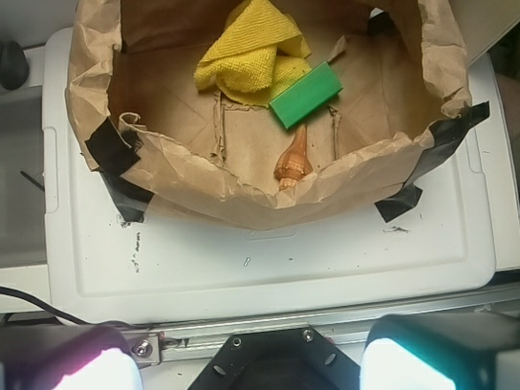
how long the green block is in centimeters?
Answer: ~6.2 cm
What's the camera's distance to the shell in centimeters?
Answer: ~26.5 cm
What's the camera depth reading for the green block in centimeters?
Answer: ~27.4 cm
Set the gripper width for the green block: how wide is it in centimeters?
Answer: ~3.0 cm
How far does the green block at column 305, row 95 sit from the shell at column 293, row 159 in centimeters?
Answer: ~6.1 cm
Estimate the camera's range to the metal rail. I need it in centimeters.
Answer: ~27.5 cm
